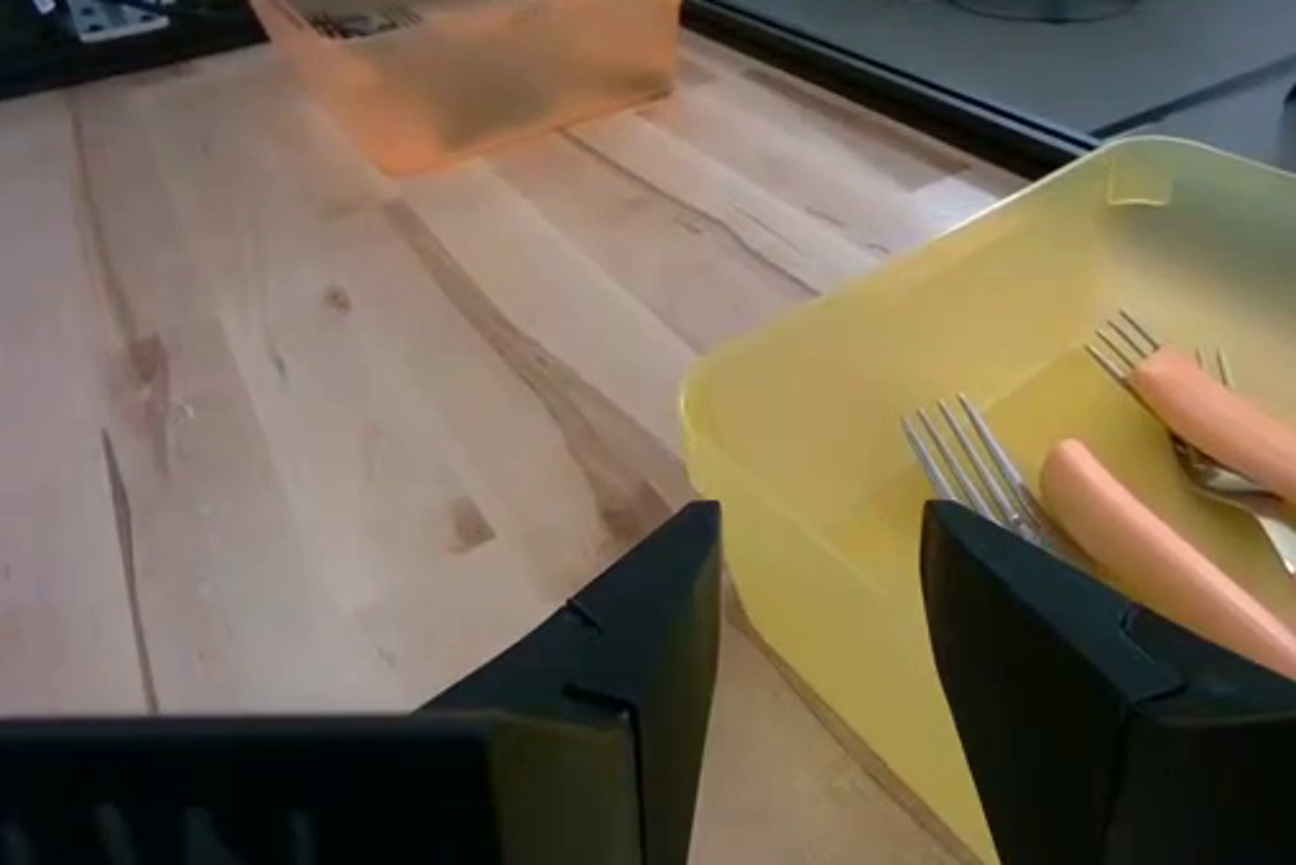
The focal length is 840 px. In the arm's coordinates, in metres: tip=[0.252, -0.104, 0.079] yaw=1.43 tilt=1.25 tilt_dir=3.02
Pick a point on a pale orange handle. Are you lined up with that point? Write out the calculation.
Pale orange handle: at (1126, 537)
Where the gripper would land if it went straight down: (843, 847)
Offset right in the picture ≈ 0.073 m
Offset up in the picture ≈ 0.063 m
Picture right, in the arm's axes = (cos(yaw), sin(yaw)) = (cos(1.43), sin(1.43)) = (0.140, 0.990)
Picture up, in the arm's axes = (-sin(yaw), cos(yaw)) = (-0.990, 0.140)
Move = offset right * picture right + offset up * picture up = 0.073 * (0.140, 0.990) + 0.063 * (-0.990, 0.140) = (-0.052, 0.081) m
Goal = tip + move = (0.252, -0.104) + (-0.052, 0.081) = (0.200, -0.023) m
Distance to move = sqrt((-0.052)^2 + 0.081^2) = 0.096 m
Lined up (within 0.02 m)? 0.096 >= 0.02, so no
